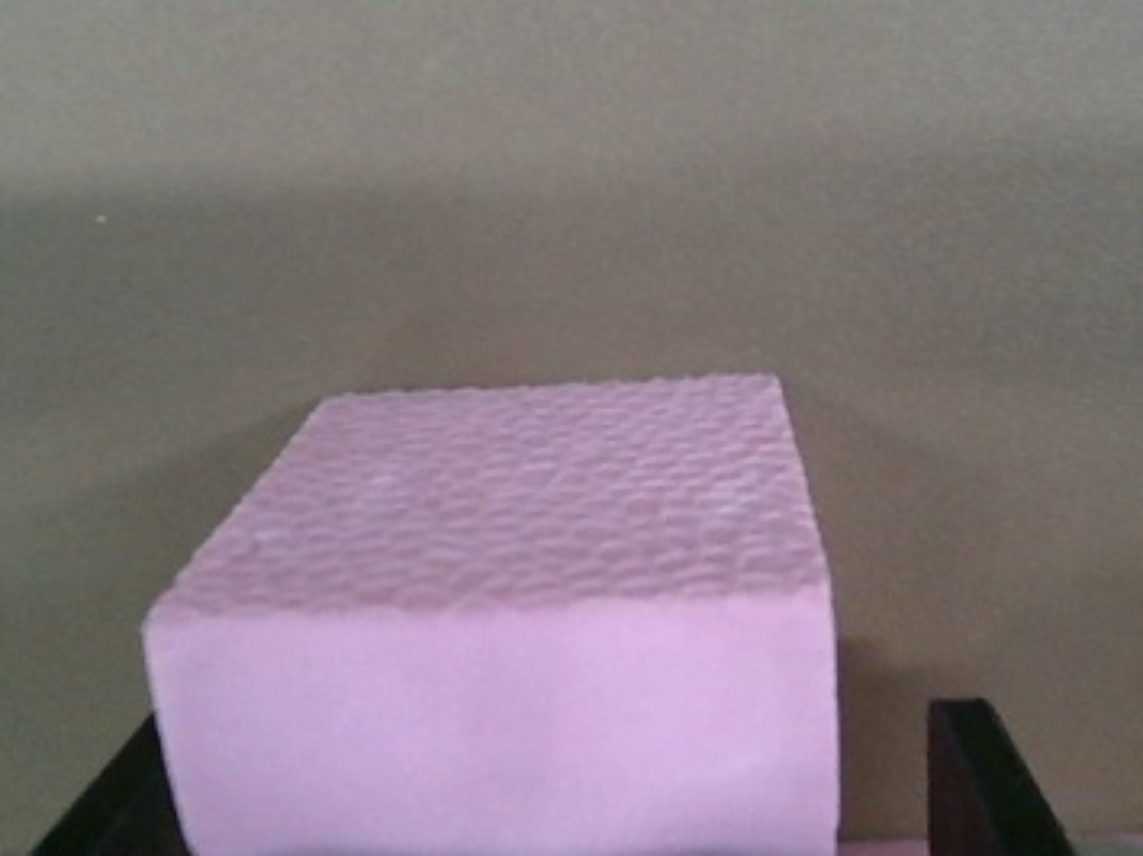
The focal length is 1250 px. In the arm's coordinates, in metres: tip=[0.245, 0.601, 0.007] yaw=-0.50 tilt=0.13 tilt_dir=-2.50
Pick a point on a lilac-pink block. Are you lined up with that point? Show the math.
Lilac-pink block: pixel (494, 667)
Where the gripper would land: (587, 676)
Gap right in the image ≈ -0.001 m
Gap up in the image ≈ 0.038 m
Image right, in the arm's axes = (cos(yaw), sin(yaw)) = (cos(-0.50), sin(-0.50)) = (0.878, -0.479)
Image up, in the arm's axes = (-sin(yaw), cos(yaw)) = (0.479, 0.878)
Move = gap right × image right + gap up × image up = -0.001 × (0.878, -0.479) + 0.038 × (0.479, 0.878) = (0.017, 0.034) m
Goal = tip + move = (0.245, 0.601) + (0.017, 0.034) = (0.262, 0.635) m
Distance to move = √(0.017² + 0.034²) = 0.038 m
Lined up (within 0.02 m)? 0.038 ≥ 0.02, so no
